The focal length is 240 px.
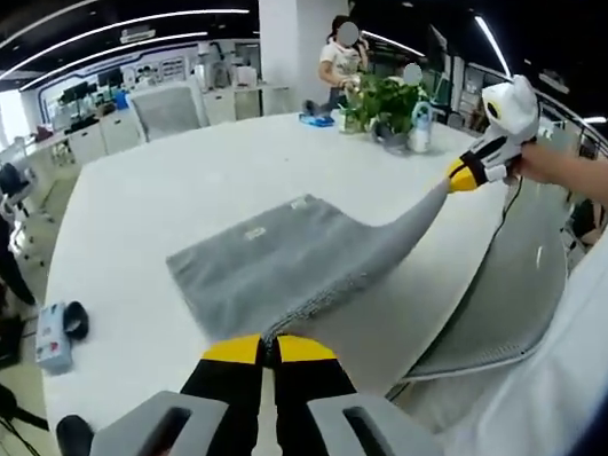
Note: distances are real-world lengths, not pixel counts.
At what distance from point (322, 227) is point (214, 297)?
0.235 meters

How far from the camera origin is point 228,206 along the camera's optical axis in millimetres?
501

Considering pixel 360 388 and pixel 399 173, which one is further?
pixel 399 173

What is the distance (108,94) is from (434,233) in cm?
624.1

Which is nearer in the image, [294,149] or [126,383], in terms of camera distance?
[126,383]

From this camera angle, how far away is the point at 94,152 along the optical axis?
1.726 metres

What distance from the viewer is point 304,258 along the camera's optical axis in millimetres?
386

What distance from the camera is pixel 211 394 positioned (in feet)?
0.199

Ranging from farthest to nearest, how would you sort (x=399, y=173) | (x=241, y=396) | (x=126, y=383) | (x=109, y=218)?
(x=399, y=173) > (x=109, y=218) > (x=126, y=383) > (x=241, y=396)

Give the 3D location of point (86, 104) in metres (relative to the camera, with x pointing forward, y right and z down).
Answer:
(3.136, -4.648, -2.728)

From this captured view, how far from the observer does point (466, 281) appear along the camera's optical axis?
1.196 ft

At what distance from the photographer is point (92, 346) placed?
209mm

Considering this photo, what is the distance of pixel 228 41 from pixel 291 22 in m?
3.624

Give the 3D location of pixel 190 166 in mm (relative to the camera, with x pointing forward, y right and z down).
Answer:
(665, -342, -188)

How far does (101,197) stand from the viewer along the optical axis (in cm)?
51.3

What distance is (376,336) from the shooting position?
28.8 centimetres

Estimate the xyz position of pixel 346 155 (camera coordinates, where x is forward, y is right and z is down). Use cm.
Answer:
(78.7, 14.6, -24.3)

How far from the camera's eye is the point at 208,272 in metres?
0.353

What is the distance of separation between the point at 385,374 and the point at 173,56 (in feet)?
23.185

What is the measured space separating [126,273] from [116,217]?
0.696 feet

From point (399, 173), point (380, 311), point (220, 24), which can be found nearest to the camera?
point (380, 311)

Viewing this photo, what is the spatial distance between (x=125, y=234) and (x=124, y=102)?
10.557 ft

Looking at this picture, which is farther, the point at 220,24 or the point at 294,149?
the point at 220,24
